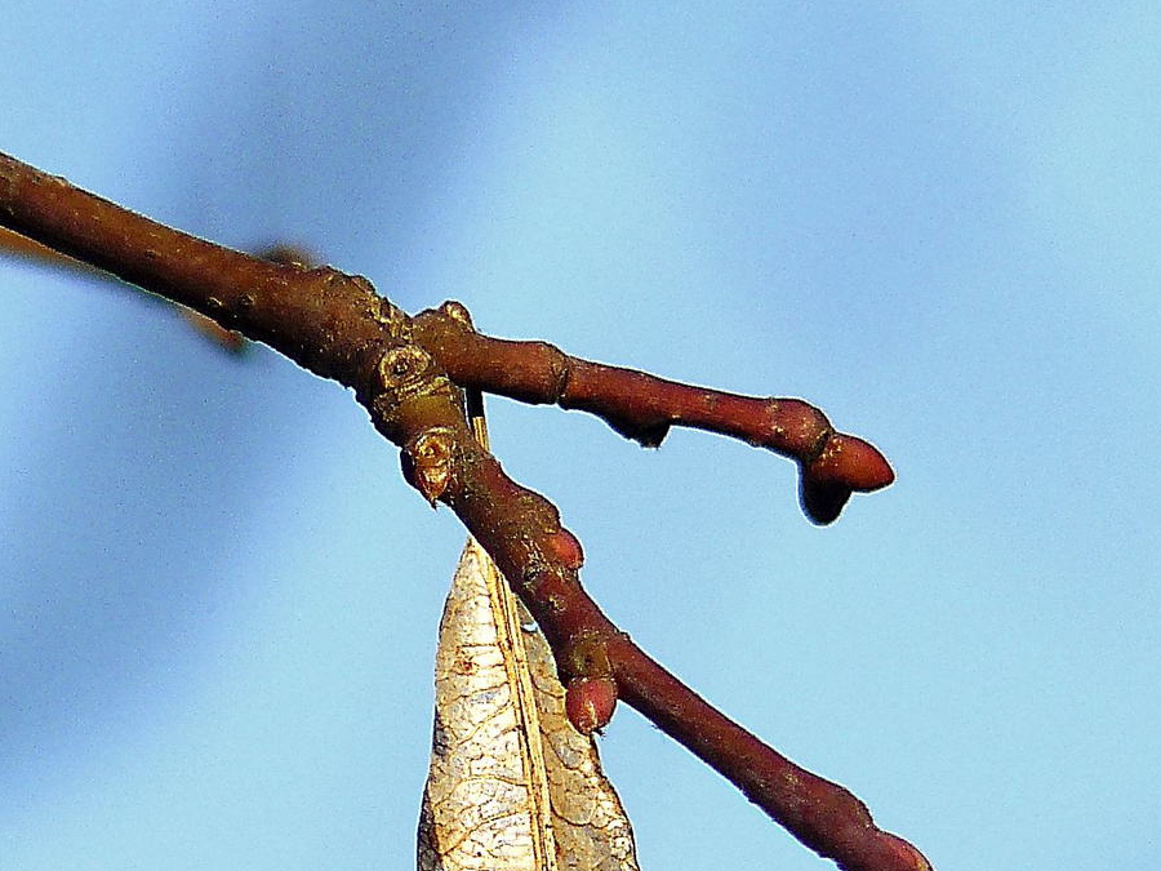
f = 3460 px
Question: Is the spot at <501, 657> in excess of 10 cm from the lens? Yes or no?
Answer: Yes

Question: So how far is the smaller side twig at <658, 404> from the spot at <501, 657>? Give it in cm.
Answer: 4.7

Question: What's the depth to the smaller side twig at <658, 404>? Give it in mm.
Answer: 181

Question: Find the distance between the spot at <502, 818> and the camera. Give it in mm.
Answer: 219

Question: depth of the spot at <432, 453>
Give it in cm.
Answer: 16.9

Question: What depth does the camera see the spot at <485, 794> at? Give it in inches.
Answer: 8.7

